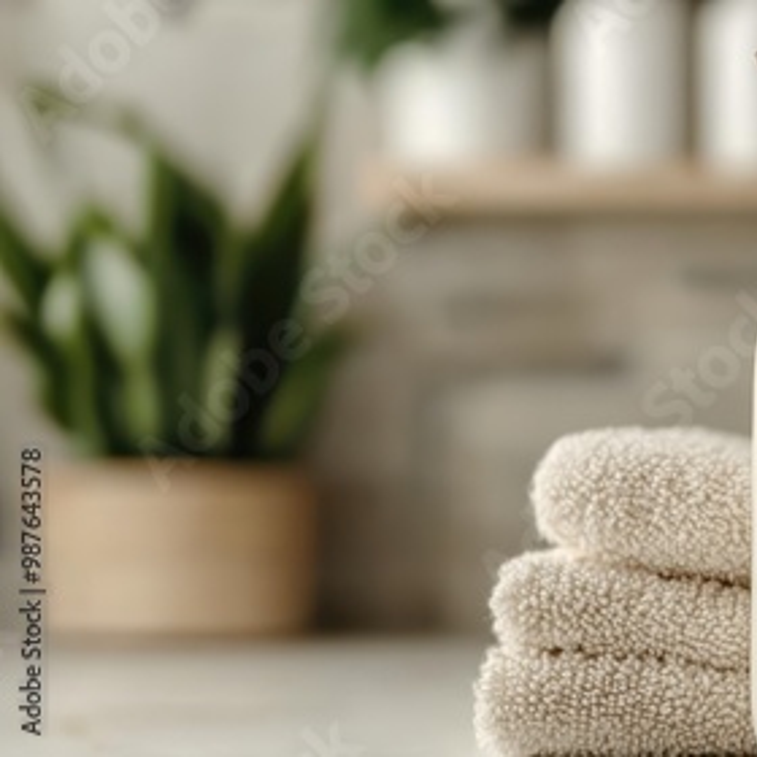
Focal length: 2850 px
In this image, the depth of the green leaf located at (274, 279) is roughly 5 feet.
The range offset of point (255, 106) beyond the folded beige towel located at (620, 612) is 2 feet.
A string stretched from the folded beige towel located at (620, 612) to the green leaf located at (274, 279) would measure 2 feet.
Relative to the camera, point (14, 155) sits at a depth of 5 feet.
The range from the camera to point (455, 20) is 4 feet.
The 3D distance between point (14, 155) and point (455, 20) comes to 1 foot.
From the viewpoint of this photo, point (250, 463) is 5 feet away.
